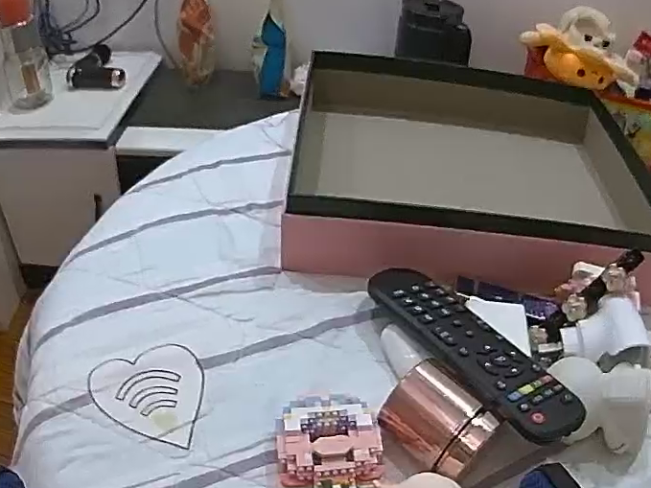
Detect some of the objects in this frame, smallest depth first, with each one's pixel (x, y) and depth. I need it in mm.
rose gold metallic cup: [443, 428]; 266 mm
black remote control: [520, 390]; 268 mm
plush doll: [576, 52]; 915 mm

